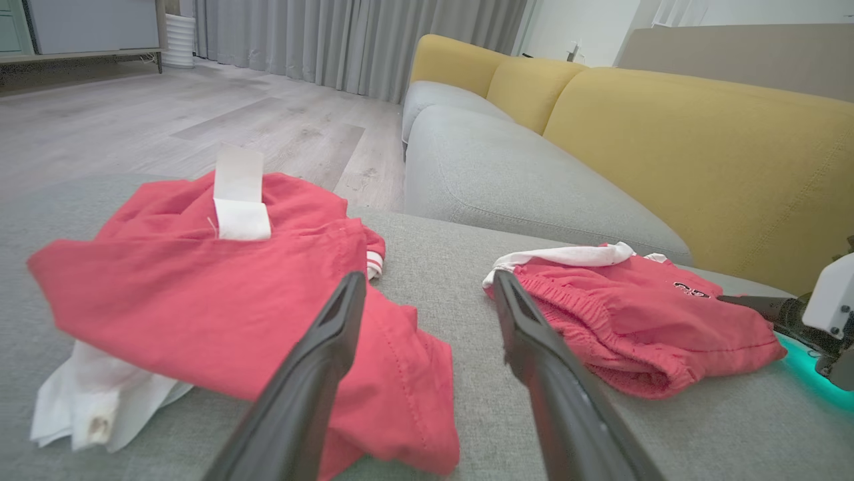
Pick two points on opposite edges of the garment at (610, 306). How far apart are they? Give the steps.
Real size ≈ 17.7 cm
Opposite edges: (512, 254), (735, 373)
Size in pixels = √((735 − 512)² + (373 − 254)²) = 253 px
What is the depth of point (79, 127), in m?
1.17
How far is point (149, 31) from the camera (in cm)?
191.9
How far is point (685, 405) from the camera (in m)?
0.21
